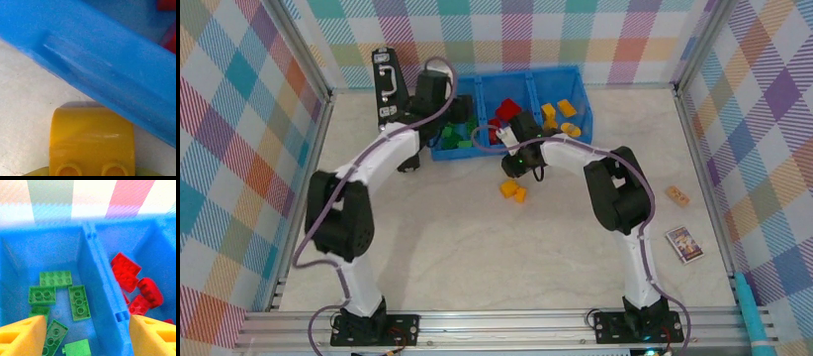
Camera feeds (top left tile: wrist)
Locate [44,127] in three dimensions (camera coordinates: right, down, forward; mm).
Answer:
(-20, 18, 97)

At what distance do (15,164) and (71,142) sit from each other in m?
0.039

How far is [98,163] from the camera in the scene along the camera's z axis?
2.89 inches

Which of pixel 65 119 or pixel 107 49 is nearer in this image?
pixel 107 49

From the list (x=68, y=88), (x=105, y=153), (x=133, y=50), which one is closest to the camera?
(x=133, y=50)

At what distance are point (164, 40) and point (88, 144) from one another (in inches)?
1.88

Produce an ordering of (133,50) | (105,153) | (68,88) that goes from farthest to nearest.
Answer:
1. (68,88)
2. (105,153)
3. (133,50)

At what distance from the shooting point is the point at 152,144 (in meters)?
0.095

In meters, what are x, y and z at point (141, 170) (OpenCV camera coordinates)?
(0.022, 0.033, 0.084)

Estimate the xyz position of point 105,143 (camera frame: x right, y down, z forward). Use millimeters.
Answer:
(6, 19, 74)

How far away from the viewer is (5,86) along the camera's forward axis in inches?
3.93

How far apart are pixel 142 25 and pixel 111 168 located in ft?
0.204

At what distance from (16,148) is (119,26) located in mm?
77

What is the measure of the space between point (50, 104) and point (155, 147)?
2.02 inches

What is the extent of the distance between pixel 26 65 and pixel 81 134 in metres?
0.045

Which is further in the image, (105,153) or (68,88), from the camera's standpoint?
(68,88)

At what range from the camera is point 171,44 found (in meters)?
0.067

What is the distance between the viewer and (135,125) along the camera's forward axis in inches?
3.78

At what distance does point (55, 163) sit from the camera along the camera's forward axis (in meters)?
0.074

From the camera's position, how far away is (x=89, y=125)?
77mm

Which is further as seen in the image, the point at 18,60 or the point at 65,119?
the point at 18,60

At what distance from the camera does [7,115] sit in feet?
0.324

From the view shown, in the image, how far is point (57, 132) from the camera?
7.6 centimetres
